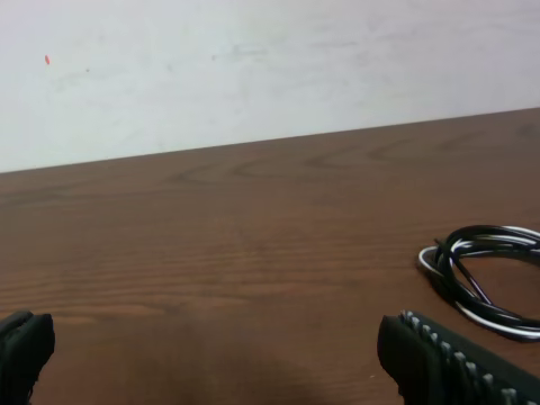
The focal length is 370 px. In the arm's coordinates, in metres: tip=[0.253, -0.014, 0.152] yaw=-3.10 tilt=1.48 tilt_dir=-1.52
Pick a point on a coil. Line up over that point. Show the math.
Coil: pixel (486, 234)
Spot straight below the gripper: below the picture
Error right in the picture ≈ 0.236 m
Error up in the picture ≈ 0.205 m
Picture right, in the arm's axes = (cos(yaw), sin(yaw)) = (cos(-3.10), sin(-3.10)) = (-0.999, -0.042)
Picture up, in the arm's axes = (-sin(yaw), cos(yaw)) = (0.042, -0.999)
Move = error right × picture right + error up × picture up = 0.236 × (-0.999, -0.042) + 0.205 × (0.042, -0.999) = (-0.227, -0.215) m
Target = tip + move = (0.253, -0.014) + (-0.227, -0.215) = (0.026, -0.229) m
Length of the move = √((-0.227)² + (-0.215)²) = 0.313 m
Lined up already (within 0.02 m)? 0.313 ≥ 0.02, so no
